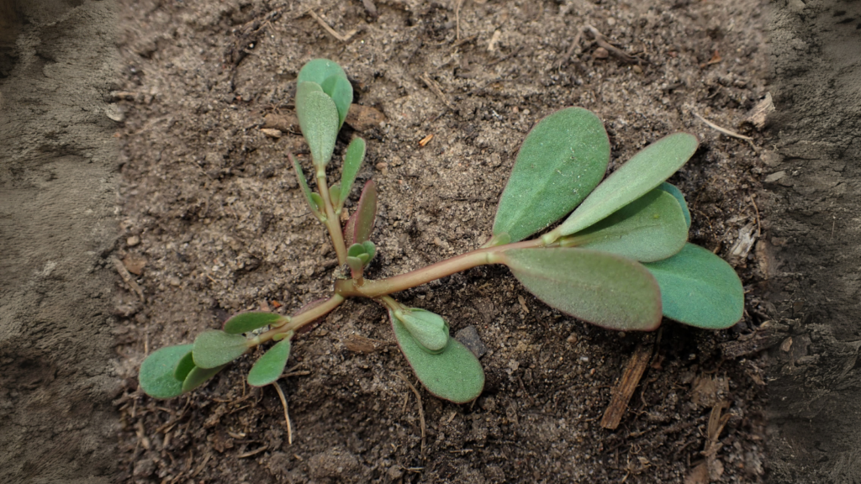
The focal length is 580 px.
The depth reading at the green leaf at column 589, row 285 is 8.1 cm.
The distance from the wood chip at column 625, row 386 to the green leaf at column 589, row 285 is 2.6 cm.
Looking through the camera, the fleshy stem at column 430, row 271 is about 9.4 cm away.
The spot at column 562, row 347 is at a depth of 9.8 cm.
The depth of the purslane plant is 8.3 cm.
